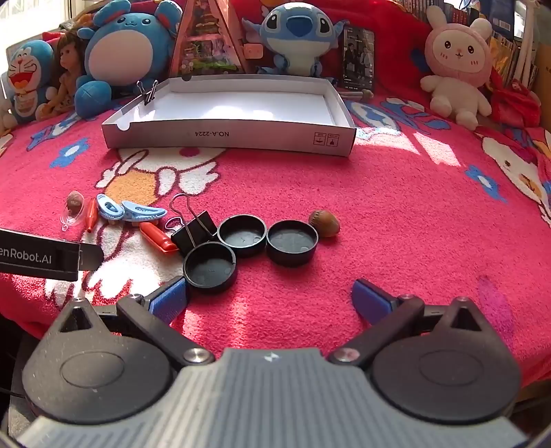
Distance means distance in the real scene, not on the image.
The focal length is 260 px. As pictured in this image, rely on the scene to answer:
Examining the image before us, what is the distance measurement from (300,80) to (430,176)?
29.0 centimetres

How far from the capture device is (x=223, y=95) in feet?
1.34

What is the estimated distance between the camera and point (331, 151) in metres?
0.27

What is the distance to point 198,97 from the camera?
0.41 meters

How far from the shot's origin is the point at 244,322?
0.451 ft

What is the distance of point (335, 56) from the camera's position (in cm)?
47.4

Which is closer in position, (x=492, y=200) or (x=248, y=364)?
(x=248, y=364)

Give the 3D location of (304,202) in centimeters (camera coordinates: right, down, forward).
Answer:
(2.7, -1.5, 21.7)

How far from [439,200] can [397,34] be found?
0.47m

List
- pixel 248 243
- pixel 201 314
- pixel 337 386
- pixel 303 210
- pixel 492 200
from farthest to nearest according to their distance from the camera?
1. pixel 492 200
2. pixel 303 210
3. pixel 248 243
4. pixel 201 314
5. pixel 337 386

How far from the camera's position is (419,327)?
76 millimetres

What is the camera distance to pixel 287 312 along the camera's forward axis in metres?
0.14

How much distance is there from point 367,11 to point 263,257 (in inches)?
23.71

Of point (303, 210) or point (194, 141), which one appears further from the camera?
point (194, 141)

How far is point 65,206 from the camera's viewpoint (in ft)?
0.65

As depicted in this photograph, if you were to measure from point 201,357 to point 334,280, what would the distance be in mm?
118

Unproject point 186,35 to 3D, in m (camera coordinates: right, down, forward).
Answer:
(-0.175, -0.376, 0.402)

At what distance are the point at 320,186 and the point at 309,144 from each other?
59 mm

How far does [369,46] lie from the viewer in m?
0.45

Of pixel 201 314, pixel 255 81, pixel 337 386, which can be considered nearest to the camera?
pixel 337 386

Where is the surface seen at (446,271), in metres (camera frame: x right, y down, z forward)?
(0.132, 0.039, 0.160)

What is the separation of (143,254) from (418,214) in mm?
230

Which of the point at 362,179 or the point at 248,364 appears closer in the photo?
the point at 248,364
